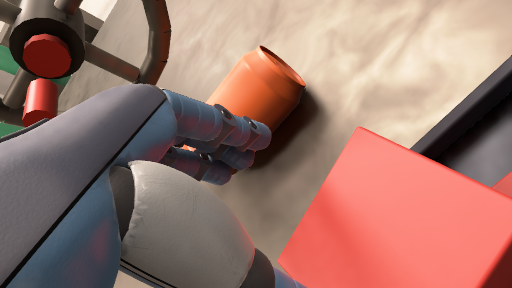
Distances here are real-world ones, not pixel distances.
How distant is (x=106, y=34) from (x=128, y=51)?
22.0 cm

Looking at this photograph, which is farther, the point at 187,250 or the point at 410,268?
the point at 410,268

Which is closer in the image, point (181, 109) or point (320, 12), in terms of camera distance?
point (181, 109)

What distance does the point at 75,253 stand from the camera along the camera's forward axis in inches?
2.44

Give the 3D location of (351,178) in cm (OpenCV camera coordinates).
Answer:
(4.4, 1.6, 17.4)

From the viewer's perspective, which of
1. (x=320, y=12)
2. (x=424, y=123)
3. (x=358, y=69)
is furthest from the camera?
(x=320, y=12)

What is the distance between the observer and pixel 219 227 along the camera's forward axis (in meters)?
0.085

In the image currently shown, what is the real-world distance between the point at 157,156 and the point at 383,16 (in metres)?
0.272

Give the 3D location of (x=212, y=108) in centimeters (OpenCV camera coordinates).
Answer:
(-1.7, -1.4, 14.7)

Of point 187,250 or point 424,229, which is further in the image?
point 424,229

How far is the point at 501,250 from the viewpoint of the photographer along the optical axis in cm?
12.4

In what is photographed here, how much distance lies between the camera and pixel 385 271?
149 millimetres

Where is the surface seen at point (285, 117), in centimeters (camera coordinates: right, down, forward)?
(2.7, -2.4, 33.8)

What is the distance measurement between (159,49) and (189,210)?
0.954 ft

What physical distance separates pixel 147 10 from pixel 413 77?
0.223m

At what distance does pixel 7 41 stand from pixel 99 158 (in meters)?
3.414

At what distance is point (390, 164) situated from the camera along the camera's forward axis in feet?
0.533

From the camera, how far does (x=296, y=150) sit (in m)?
0.332

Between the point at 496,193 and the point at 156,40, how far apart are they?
0.292 meters

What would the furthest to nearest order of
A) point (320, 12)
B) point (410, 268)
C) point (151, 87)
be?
point (320, 12) > point (410, 268) > point (151, 87)

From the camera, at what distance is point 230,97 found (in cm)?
32.0

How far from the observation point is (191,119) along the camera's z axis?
5.23 inches

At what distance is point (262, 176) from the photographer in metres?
0.352
